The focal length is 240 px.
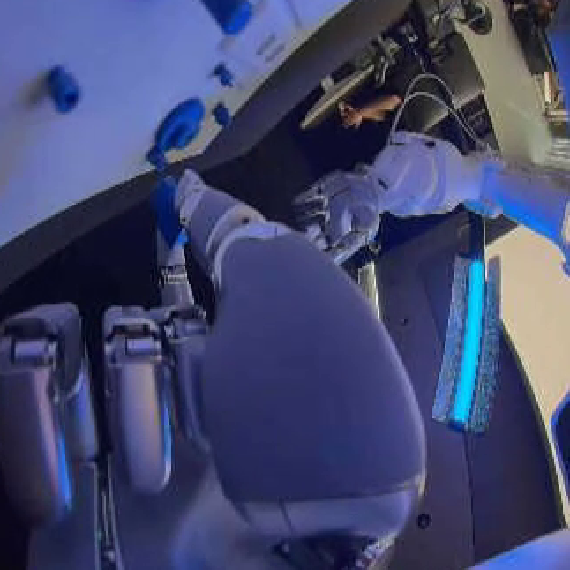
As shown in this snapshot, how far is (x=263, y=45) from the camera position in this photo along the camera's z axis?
0.19 m

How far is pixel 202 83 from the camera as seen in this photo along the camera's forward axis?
18.9 centimetres

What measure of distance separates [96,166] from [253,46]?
0.17 meters

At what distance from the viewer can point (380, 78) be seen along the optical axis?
3.919 ft

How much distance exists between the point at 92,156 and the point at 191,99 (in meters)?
0.11

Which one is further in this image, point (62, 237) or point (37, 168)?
point (62, 237)

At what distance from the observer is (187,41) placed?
12.1cm

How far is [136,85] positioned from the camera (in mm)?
118

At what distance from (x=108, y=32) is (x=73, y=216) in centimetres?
21.5

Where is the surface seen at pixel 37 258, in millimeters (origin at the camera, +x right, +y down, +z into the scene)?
(-287, -26, 178)

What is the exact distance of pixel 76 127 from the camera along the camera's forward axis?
3.85 inches

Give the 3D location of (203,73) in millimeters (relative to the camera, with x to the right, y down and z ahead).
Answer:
(-66, -156, 175)

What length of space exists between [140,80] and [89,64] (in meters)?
0.06

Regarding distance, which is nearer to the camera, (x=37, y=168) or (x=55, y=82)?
(x=55, y=82)

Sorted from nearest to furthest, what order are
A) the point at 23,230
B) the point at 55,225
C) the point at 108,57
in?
the point at 108,57
the point at 23,230
the point at 55,225

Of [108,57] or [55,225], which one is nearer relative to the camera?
[108,57]

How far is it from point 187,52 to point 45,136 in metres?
0.11

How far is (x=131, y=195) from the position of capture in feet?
0.98

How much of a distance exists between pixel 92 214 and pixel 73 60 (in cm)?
24.0

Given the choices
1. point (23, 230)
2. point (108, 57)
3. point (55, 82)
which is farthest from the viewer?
point (23, 230)

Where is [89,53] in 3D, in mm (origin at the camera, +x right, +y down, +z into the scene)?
(-81, -86, 62)

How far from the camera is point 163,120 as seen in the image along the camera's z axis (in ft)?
0.62

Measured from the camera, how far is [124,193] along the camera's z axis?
0.27 m
